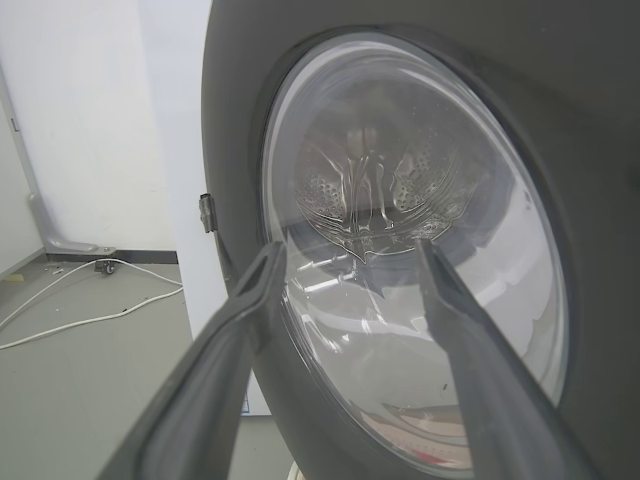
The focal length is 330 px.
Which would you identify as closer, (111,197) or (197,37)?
(197,37)

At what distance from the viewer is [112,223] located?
44.01 inches

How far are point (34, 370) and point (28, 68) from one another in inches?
30.46

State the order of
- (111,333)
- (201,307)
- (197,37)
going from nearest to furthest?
(197,37)
(201,307)
(111,333)

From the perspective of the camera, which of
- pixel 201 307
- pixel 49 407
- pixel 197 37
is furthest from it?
pixel 49 407

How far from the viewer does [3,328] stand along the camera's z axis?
0.914 meters

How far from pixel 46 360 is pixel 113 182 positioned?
1.685 ft

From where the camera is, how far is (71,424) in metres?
0.669

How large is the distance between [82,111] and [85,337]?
0.612 m

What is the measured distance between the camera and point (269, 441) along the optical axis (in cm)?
63.1

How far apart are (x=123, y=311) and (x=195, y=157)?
0.747 metres

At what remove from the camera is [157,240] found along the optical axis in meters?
1.142

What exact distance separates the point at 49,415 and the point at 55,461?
0.386 ft

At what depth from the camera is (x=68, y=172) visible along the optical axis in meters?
1.040

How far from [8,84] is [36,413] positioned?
0.855 meters

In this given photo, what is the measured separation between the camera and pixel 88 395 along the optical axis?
730 millimetres

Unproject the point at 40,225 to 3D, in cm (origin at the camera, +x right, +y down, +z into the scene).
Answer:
(-87.5, -4.6, 109.7)

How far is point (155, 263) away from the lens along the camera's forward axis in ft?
3.905

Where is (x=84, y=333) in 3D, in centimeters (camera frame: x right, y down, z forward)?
(-60.2, 23.8, 89.9)

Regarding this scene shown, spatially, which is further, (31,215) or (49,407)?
(31,215)

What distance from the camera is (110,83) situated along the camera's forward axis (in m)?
0.916

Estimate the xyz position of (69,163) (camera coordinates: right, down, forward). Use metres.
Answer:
(-0.740, -0.228, 1.028)

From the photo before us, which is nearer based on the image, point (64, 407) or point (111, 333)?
point (64, 407)
